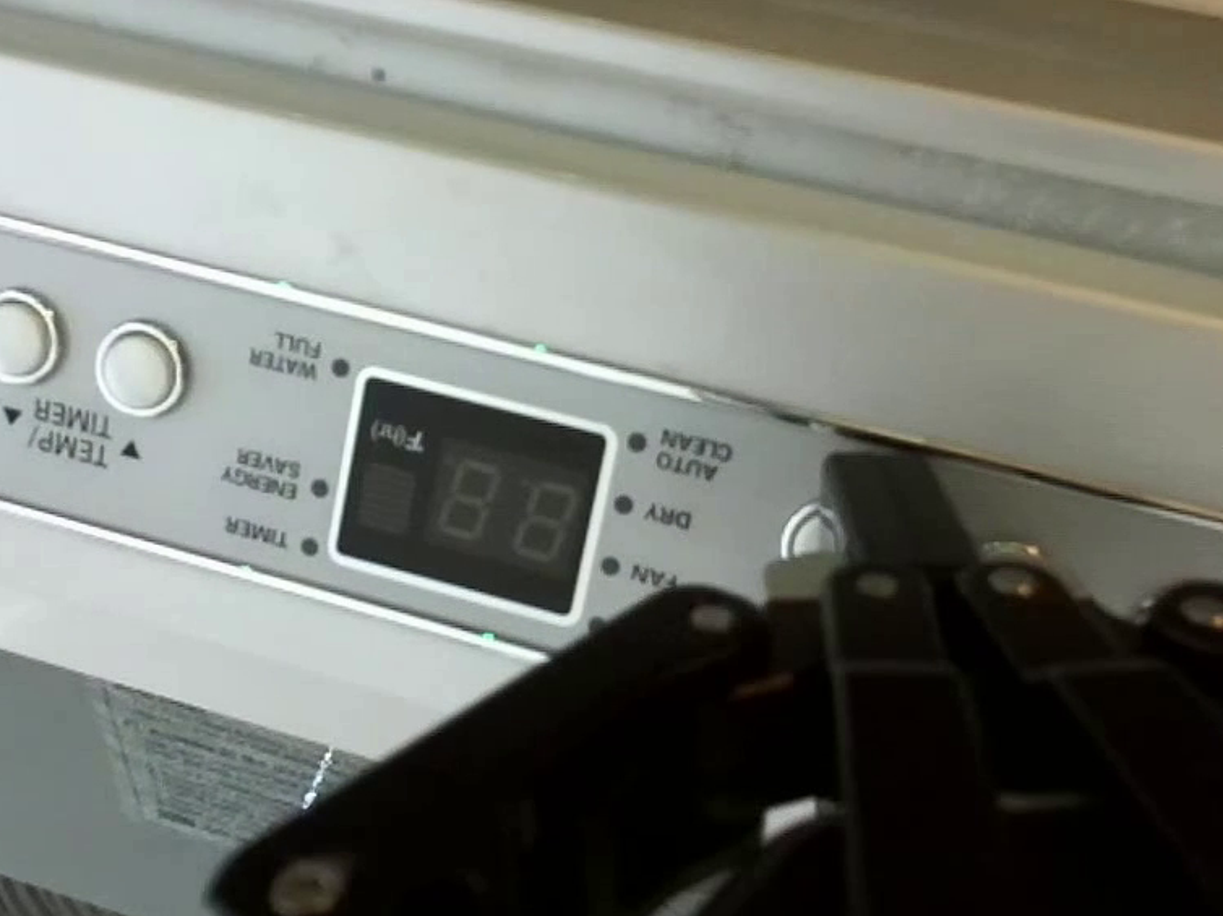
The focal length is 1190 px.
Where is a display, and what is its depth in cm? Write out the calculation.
Position in the image: (472, 475)
Endpoints: (348, 465), (593, 525)
Size in pixels = sqrt((593 - 348)^2 + (525 - 465)^2) = 252 px
True size: about 4.1 cm
Distance from the camera = focal length * true size / size in pixels = 1190 * 4.1 / 252 = 19.4 cm
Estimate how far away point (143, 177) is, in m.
0.190
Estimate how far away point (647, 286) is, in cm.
17.9
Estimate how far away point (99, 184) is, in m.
0.191
